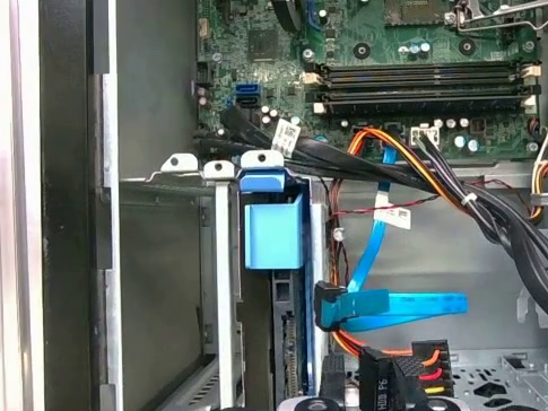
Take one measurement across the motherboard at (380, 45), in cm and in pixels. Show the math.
True size: about 24.4 cm
Opposite edges: (198, 45), (538, 45)
Size in pixels = 538 - 198 = 340 px
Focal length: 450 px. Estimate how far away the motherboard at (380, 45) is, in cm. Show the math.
Depth = focal length * true size / size in pixels = 450 * 24.4 / 340 = 32.3 cm
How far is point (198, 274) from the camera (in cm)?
33.0
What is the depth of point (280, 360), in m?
0.185
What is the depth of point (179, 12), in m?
0.295
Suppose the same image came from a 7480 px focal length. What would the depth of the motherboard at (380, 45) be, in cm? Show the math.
Depth = focal length * true size / size in pixels = 7480 * 24.4 / 340 = 536.8 cm
